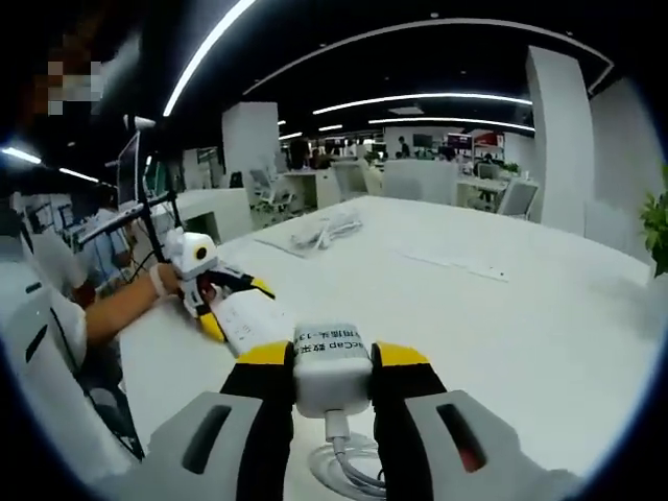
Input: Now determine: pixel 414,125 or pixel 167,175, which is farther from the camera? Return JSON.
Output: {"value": "pixel 414,125"}
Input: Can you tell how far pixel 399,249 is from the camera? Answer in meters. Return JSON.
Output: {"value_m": 0.534}
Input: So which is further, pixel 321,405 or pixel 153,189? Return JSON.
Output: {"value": "pixel 153,189"}
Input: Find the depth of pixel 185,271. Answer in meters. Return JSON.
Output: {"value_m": 0.294}
